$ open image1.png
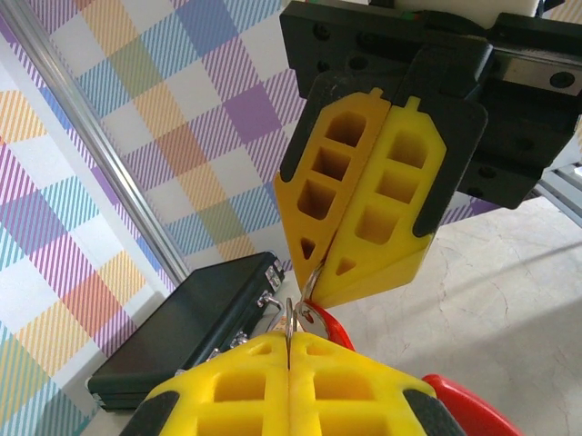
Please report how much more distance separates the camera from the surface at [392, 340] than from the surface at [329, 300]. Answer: 304 mm
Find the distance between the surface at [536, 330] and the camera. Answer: 335 mm
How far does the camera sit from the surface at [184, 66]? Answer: 668 mm
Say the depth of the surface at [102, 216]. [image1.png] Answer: 731 mm
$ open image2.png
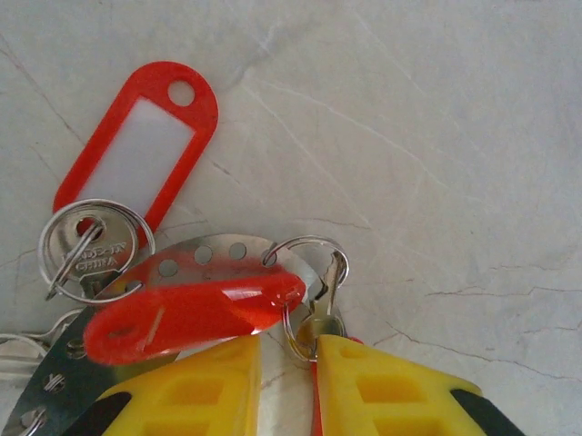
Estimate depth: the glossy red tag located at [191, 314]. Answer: 76 mm
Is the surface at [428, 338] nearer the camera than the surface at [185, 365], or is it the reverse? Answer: The surface at [185, 365]
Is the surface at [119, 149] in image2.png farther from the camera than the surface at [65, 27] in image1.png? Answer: No
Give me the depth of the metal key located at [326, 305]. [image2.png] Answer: 99 mm
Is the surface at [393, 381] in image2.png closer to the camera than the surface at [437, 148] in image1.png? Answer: Yes
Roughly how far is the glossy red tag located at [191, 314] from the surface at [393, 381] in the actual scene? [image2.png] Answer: 44 mm
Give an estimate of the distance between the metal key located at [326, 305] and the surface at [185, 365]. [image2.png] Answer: 42 mm
